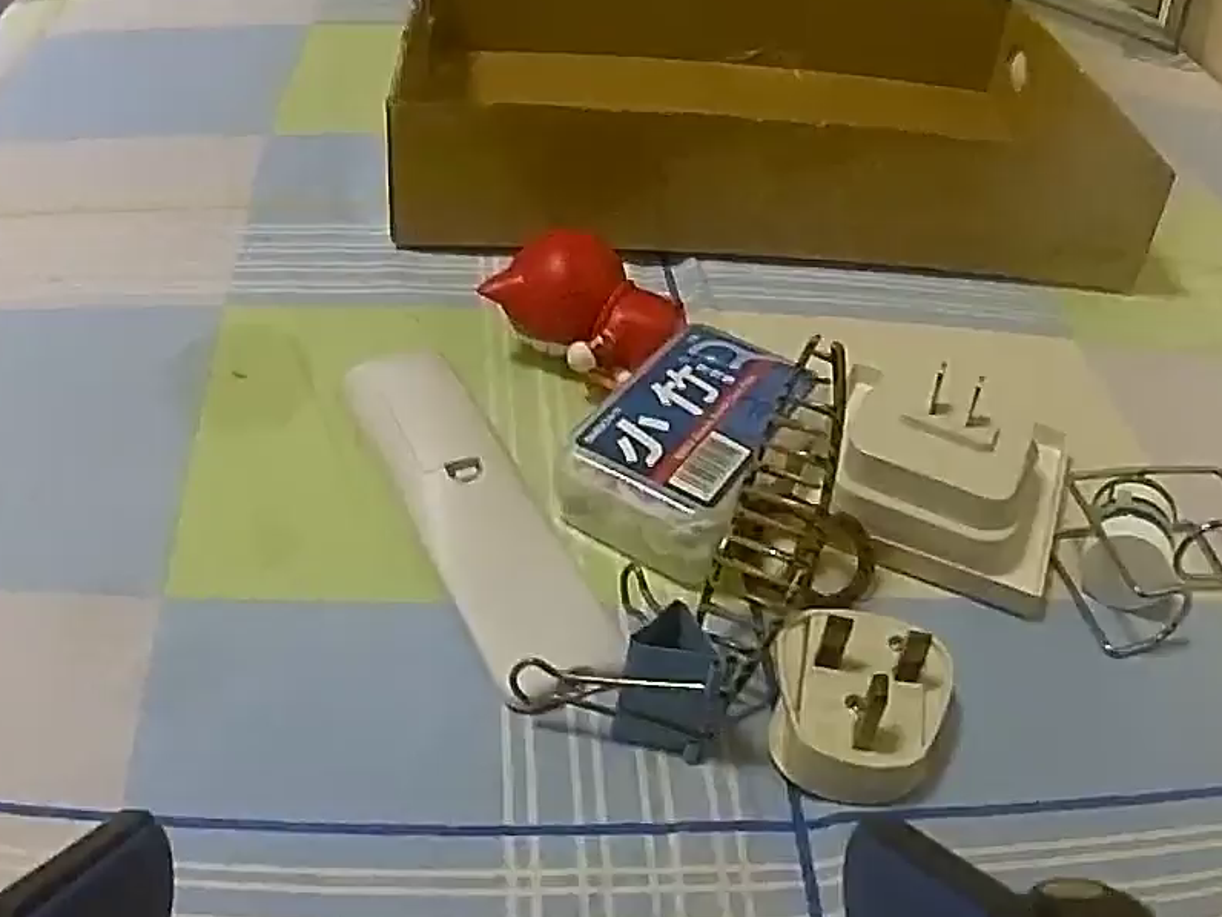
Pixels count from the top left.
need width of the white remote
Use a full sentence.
Measured across, the white remote comes to 36 mm.
